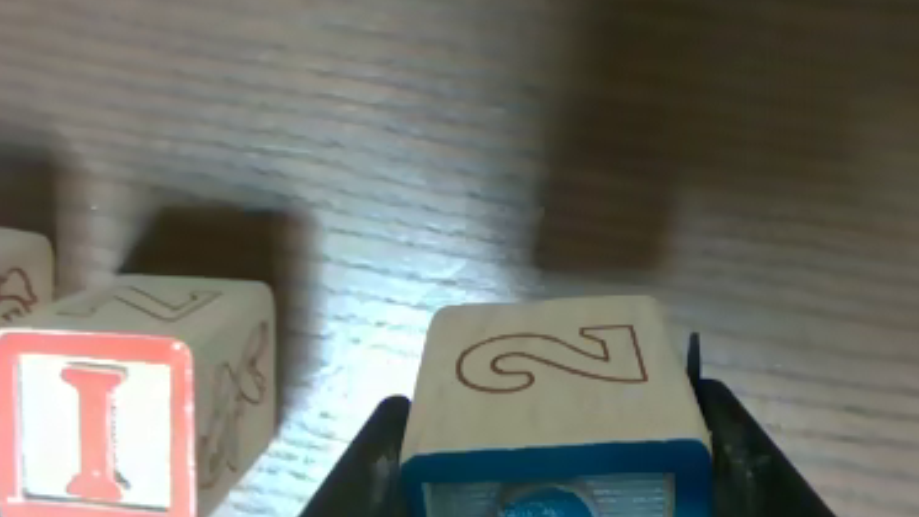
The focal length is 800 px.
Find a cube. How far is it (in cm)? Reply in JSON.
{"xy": [558, 461], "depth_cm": 7.5}
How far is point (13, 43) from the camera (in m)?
0.138
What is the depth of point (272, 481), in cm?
14.5
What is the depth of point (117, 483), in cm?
11.3
